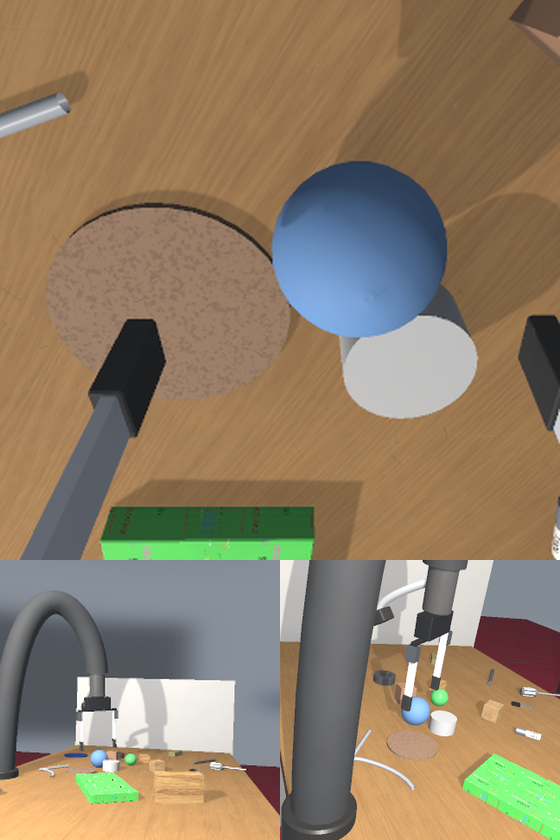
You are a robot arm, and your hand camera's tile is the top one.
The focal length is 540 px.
| the coaster at pixel <176, 286> camera distance | 214 mm. |
| the ball at pixel <359, 250>–the coaster at pixel <176, 286> distance | 91 mm. |
| the ball at pixel <359, 250> range from camera | 147 mm. |
| estimated depth of the cap at pixel <412, 362> | 199 mm. |
